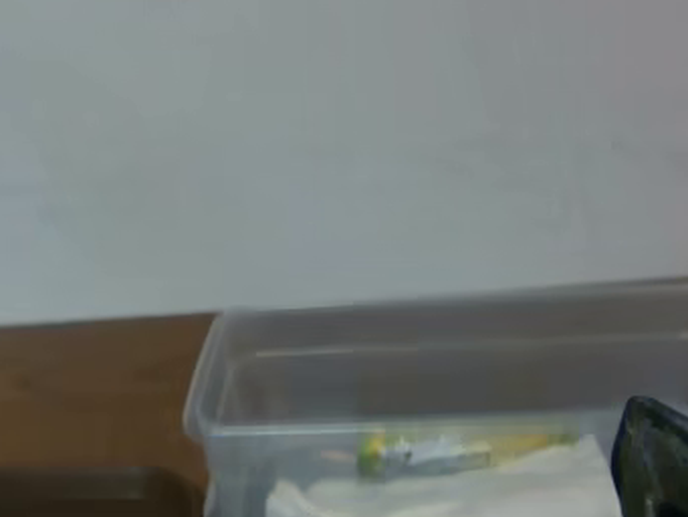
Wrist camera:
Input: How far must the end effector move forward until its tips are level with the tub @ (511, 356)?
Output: approx. 10.8 in
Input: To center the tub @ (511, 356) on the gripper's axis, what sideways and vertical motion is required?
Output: right by 5.8 in, down by 7.4 in
